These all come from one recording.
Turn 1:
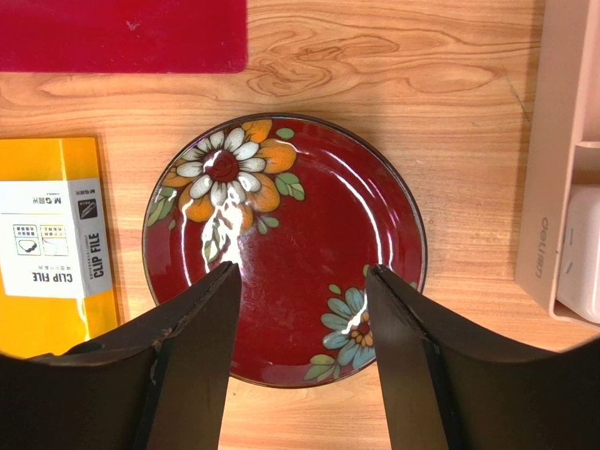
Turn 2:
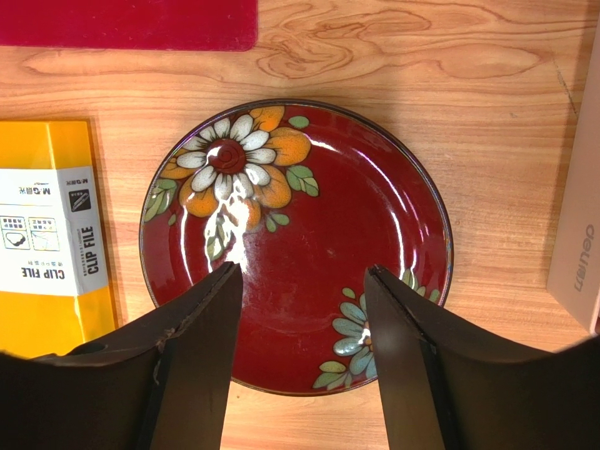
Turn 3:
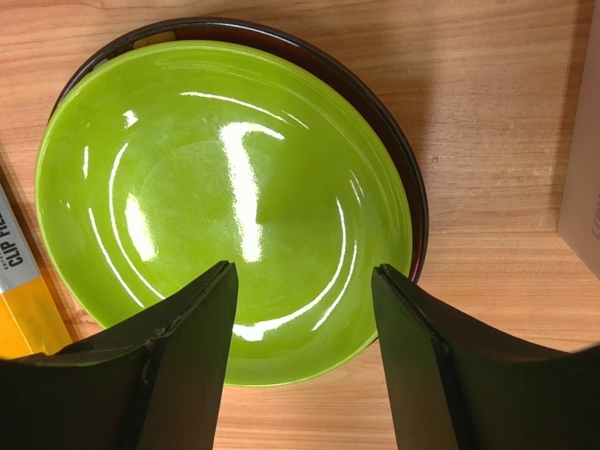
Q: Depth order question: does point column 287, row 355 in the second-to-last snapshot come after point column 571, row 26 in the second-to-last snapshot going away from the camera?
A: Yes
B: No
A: A
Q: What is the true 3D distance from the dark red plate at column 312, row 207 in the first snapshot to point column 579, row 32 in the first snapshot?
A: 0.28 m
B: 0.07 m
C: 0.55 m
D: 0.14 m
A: D
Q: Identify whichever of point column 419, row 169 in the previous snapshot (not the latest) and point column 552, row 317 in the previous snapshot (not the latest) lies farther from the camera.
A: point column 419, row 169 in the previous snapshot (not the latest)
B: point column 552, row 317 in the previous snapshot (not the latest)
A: B
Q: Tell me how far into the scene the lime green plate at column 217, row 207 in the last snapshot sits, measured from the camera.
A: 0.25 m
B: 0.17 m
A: B
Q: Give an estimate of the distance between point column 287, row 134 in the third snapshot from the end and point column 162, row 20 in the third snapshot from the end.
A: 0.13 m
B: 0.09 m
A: B
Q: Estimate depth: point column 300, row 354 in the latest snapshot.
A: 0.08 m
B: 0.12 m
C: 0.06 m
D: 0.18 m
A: D
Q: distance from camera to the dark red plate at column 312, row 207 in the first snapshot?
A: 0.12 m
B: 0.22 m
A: B
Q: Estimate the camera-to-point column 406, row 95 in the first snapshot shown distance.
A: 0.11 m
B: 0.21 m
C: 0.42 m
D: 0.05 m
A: B
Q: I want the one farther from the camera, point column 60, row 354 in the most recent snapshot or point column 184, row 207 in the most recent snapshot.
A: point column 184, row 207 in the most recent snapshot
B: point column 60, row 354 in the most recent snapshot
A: A
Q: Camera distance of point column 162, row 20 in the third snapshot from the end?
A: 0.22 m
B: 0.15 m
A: A
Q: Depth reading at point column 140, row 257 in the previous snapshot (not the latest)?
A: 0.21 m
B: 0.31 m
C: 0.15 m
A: A
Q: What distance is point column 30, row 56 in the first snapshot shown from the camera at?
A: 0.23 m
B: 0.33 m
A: A
